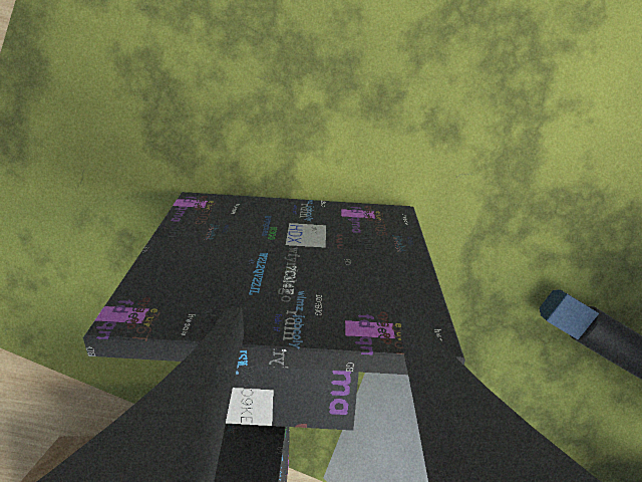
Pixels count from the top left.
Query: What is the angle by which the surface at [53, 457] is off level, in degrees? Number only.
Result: 90
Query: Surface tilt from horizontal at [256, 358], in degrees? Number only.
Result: 17
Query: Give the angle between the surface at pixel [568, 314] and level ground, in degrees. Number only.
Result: 0
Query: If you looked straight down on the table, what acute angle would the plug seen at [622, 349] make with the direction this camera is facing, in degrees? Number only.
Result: 61
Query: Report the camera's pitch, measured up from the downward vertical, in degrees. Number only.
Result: 14
